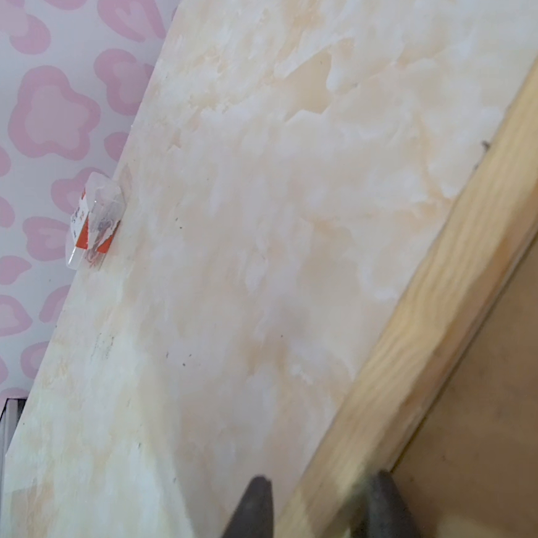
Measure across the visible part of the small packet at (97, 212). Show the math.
Physical size ≈ 7.8 cm
Opposite edges: (76, 268), (111, 178)
Size in pixels = √((111 - 76)² + (268 - 178)²) = 97 px
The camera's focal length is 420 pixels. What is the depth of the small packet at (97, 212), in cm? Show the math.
Depth = focal length · physical size / size in pixels = 420 · 7.8 / 97 = 33.8 cm
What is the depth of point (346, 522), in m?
0.100
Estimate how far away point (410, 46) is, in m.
0.141
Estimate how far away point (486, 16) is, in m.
0.121
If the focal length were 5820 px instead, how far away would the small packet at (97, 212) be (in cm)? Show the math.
Depth = focal length · physical size / size in pixels = 5820 · 7.8 / 97 = 468.0 cm
